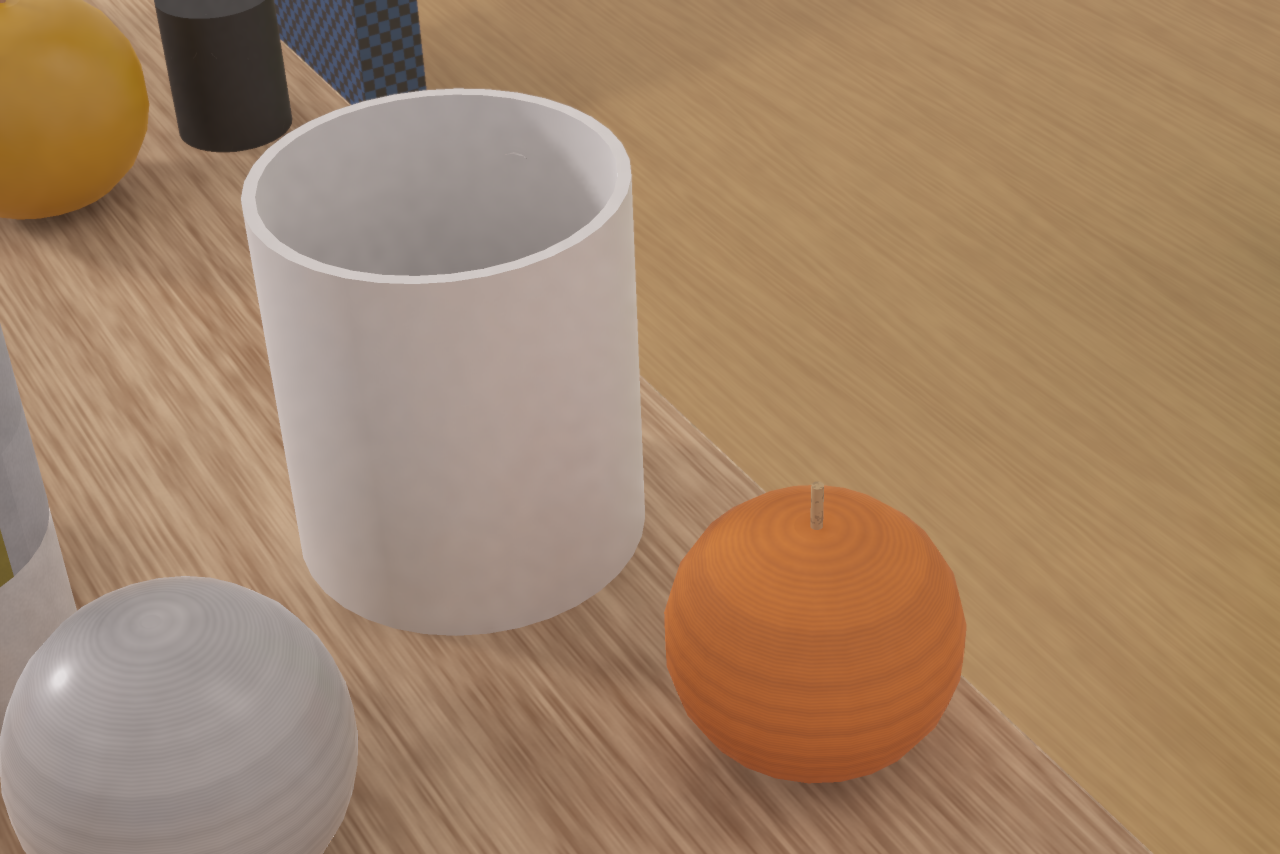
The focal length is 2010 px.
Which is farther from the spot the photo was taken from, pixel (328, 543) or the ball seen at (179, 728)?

Pixel (328, 543).

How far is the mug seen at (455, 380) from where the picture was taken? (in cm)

Approximately 41.4 centimeters.

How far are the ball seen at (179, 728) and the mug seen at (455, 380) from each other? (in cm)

Approximately 9.8 centimeters.

